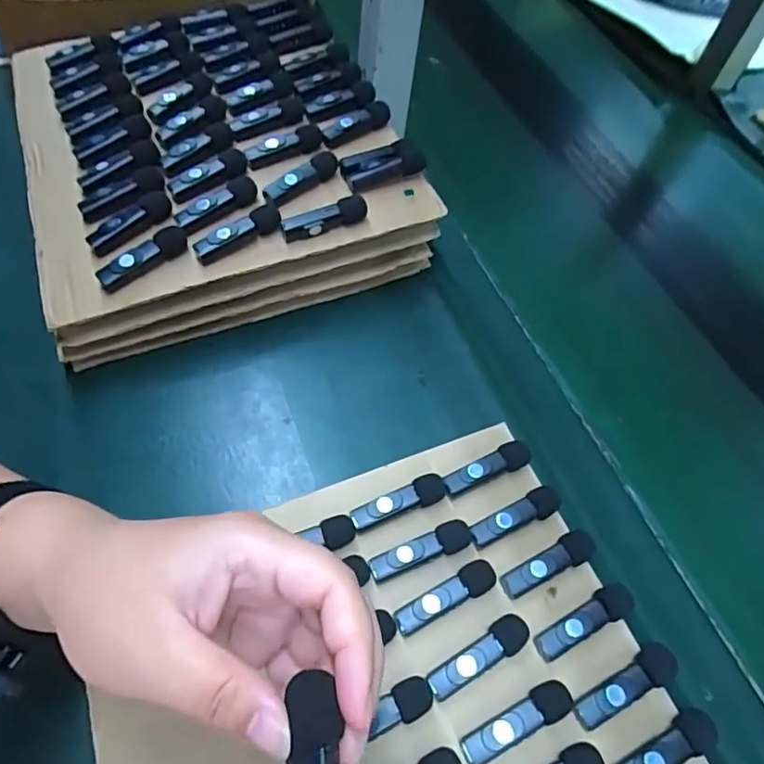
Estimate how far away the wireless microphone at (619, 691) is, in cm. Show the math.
Opposite edges: (583, 726), (671, 652)
Actual size parallel to the image plane ~ 6.4 cm
Apparent size = sqrt((671 - 583)**2 + (726 - 652)**2) = 115 px
Focal length ~ 550 px
Distance = focal length * actual size / apparent size = 550 * 6.4 / 115 = 30.6 cm
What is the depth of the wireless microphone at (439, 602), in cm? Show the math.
Opposite edges: (396, 623), (492, 568)
Actual size parallel to the image plane ~ 6.6 cm
Apparent size = sqrt((492 - 396)**2 + (623 - 568)**2) = 111 px
Distance = focal length * actual size / apparent size = 550 * 6.6 / 111 = 32.7 cm
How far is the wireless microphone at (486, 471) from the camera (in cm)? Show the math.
Opposite edges: (445, 484), (528, 449)
Actual size parallel to the image plane ~ 6.1 cm
Apparent size = sqrt((528 - 445)**2 + (484 - 449)**2) = 90 px
Distance = focal length * actual size / apparent size = 550 * 6.1 / 90 = 37.3 cm
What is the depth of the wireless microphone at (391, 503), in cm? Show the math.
Opposite edges: (354, 524), (443, 482)
Actual size parallel to the image plane ~ 6.5 cm
Apparent size = sqrt((443 - 354)**2 + (524 - 482)**2) = 98 px
Distance = focal length * actual size / apparent size = 550 * 6.5 / 98 = 36.5 cm
